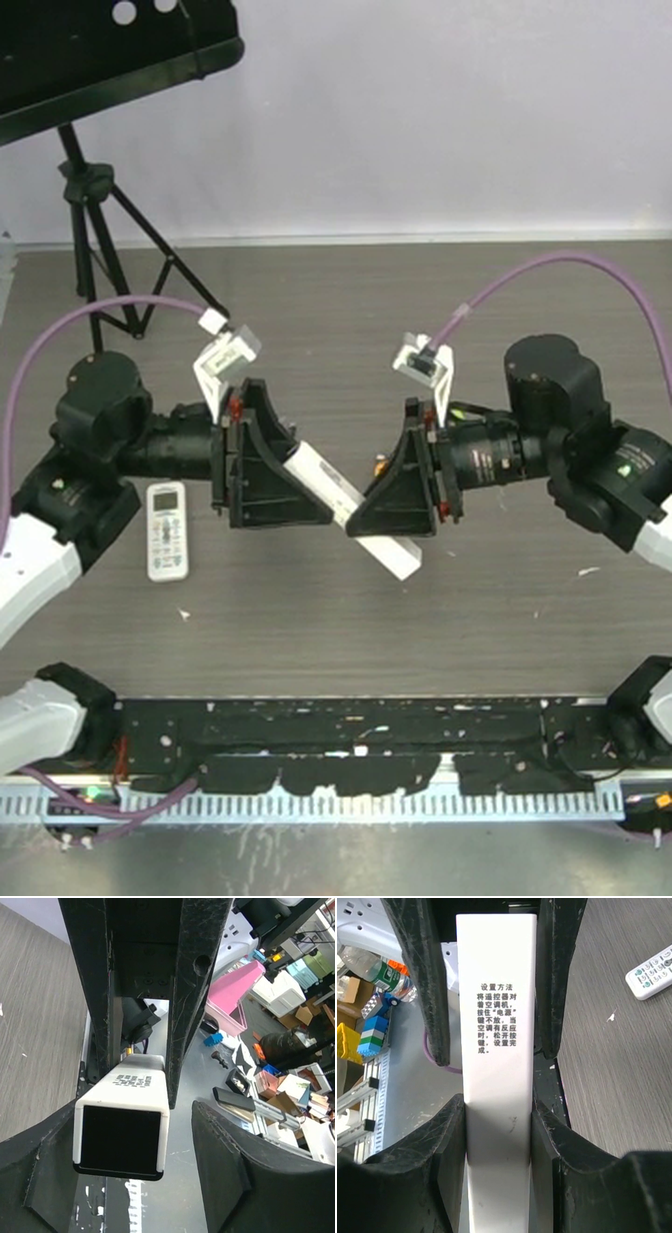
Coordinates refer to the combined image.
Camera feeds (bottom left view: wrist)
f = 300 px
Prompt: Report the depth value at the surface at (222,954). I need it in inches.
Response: 18.2 in.

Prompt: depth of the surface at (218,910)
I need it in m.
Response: 0.132 m.

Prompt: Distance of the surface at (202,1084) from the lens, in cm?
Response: 76.5 cm.

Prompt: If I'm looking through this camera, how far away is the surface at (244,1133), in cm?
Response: 10.0 cm.

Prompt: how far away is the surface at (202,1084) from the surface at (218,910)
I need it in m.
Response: 0.646 m.

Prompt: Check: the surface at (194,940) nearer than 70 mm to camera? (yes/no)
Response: No.

